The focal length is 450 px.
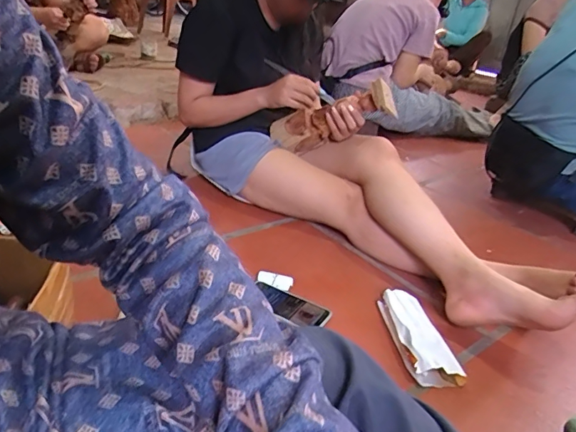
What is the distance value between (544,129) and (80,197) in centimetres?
118.9

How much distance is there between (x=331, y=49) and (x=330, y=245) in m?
0.963

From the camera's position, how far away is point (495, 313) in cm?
75.8

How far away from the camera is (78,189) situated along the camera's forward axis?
26.1 centimetres

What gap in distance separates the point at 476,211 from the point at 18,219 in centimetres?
128.6

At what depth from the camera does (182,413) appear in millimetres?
295

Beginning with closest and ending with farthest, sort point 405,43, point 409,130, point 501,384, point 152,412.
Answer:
1. point 152,412
2. point 501,384
3. point 405,43
4. point 409,130

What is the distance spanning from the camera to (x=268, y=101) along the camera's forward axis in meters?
1.048

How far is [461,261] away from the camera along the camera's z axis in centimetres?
81.2

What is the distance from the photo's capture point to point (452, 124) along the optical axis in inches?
72.76

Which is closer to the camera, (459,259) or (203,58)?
(459,259)

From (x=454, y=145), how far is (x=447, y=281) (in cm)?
108.0

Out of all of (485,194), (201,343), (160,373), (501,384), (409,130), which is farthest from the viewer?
(409,130)

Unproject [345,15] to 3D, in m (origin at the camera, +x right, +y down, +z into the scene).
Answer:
(0.208, -0.733, 1.659)

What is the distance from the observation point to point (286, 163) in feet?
3.584

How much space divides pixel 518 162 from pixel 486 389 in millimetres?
756

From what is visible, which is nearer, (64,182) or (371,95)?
(64,182)

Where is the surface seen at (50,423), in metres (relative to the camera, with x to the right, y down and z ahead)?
(-0.150, 0.131, 0.277)

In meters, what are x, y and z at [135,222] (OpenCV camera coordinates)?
(-0.099, 0.004, 0.286)

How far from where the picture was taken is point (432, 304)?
0.881 metres

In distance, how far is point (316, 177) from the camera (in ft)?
3.486

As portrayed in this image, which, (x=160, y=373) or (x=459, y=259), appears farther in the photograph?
(x=459, y=259)

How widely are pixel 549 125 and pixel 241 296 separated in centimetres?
112.2
